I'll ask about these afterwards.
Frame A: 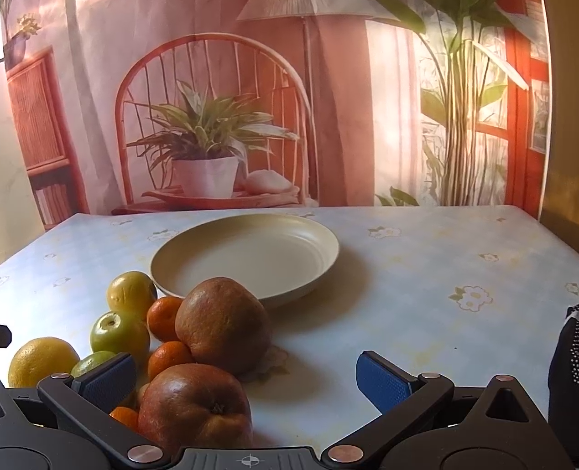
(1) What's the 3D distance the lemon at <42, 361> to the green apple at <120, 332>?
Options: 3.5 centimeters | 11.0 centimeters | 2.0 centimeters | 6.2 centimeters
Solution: 6.2 centimeters
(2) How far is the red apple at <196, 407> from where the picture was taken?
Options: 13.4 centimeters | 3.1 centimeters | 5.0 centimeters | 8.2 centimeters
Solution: 13.4 centimeters
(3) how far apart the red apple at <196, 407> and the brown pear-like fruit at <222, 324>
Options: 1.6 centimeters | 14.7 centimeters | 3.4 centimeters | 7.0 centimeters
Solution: 7.0 centimeters
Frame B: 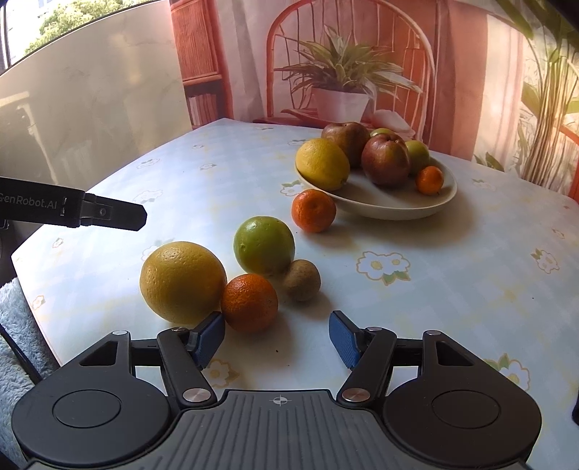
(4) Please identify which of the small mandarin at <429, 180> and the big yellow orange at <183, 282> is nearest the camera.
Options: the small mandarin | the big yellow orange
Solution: the big yellow orange
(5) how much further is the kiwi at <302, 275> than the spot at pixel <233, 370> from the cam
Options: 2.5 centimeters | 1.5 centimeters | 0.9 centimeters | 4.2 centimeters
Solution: 2.5 centimeters
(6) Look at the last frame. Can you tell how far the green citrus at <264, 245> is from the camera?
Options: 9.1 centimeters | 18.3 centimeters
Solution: 18.3 centimeters
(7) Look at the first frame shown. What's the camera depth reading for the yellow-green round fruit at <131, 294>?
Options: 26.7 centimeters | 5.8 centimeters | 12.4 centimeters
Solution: 26.7 centimeters
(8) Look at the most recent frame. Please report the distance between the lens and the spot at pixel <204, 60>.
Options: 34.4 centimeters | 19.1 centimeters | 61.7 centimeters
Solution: 61.7 centimeters
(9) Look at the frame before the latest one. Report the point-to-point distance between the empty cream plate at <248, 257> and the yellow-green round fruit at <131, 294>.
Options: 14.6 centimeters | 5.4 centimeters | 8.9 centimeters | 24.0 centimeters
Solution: 14.6 centimeters
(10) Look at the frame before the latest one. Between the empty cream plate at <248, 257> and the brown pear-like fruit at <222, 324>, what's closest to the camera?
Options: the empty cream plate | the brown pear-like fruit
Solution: the brown pear-like fruit
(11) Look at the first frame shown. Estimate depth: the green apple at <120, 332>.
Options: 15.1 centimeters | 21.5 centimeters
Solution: 21.5 centimeters
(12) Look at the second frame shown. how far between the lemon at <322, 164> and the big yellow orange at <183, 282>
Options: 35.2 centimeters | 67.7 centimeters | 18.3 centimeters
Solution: 18.3 centimeters
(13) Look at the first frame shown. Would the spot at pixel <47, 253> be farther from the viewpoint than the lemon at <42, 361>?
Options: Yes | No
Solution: Yes
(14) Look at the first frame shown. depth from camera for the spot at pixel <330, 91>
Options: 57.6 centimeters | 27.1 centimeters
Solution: 57.6 centimeters
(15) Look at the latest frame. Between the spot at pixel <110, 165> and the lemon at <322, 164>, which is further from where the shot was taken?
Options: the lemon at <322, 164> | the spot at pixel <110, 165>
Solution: the spot at pixel <110, 165>
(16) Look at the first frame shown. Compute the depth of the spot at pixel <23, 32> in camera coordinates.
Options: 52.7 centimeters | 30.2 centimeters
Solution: 52.7 centimeters
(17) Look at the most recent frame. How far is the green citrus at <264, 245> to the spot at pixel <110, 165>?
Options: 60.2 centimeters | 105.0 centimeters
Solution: 105.0 centimeters
